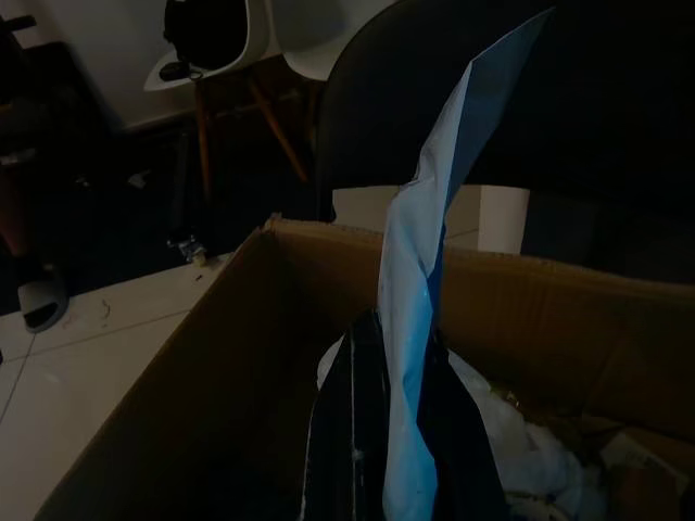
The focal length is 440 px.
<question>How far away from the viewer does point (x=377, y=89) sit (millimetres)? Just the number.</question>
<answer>439</answer>
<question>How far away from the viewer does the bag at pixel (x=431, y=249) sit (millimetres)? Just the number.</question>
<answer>73</answer>
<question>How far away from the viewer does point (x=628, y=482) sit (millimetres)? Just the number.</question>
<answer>331</answer>
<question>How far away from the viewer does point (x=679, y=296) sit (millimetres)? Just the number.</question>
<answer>277</answer>
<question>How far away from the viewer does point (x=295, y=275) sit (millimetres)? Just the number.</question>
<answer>440</answer>
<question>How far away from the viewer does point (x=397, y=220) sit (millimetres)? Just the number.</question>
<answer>82</answer>
